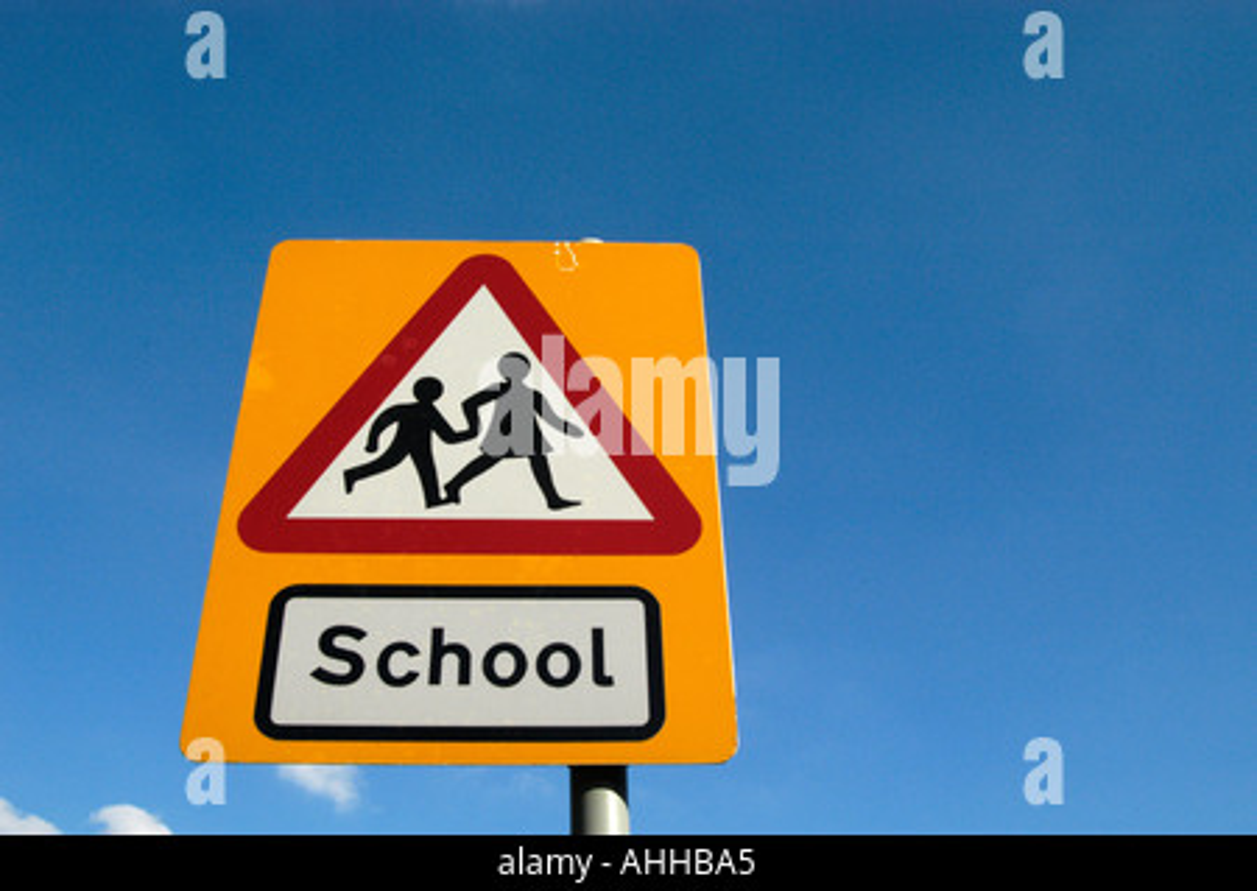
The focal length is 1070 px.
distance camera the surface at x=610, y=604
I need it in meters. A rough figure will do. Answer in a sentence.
The surface at x=610, y=604 appears at a camera distance of 1.5 meters.
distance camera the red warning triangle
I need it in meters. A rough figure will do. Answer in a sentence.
The red warning triangle appears at a camera distance of 1.5 meters.
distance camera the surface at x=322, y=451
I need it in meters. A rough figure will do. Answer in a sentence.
The surface at x=322, y=451 appears at a camera distance of 1.6 meters.
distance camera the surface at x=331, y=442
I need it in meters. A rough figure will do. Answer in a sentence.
The surface at x=331, y=442 appears at a camera distance of 1.6 meters.
